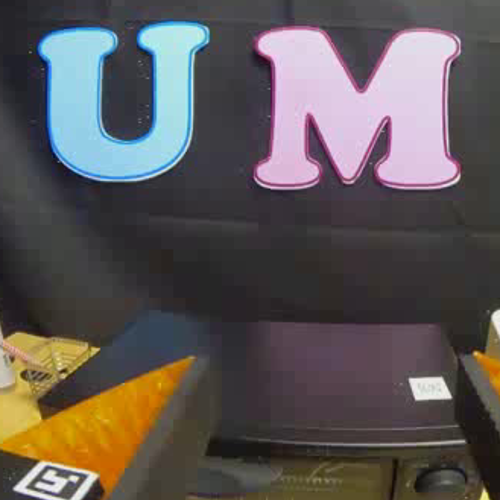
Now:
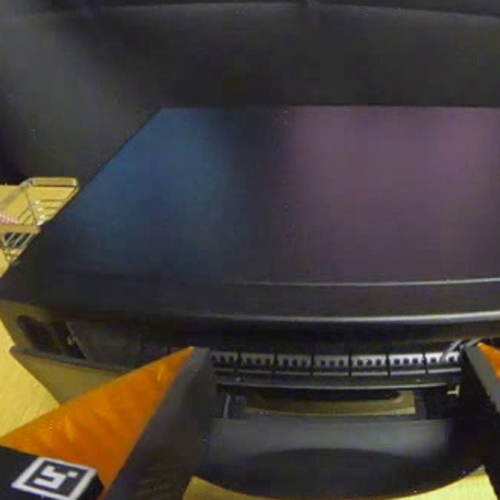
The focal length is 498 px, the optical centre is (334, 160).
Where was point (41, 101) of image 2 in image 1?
[62, 277]
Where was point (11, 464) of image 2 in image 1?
on the gripper
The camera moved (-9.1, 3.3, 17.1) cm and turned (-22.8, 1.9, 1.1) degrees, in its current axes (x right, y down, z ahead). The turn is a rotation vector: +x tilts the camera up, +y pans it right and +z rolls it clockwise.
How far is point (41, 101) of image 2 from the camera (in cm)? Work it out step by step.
Match in image 1: (62, 277)
Lens distortion: too large to triangulate
Estimated depth: about 62.8 cm
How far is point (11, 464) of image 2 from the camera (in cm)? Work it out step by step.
Match in image 1: it moves with the camera, so can't triangulate
Estimated depth: about 6.1 cm
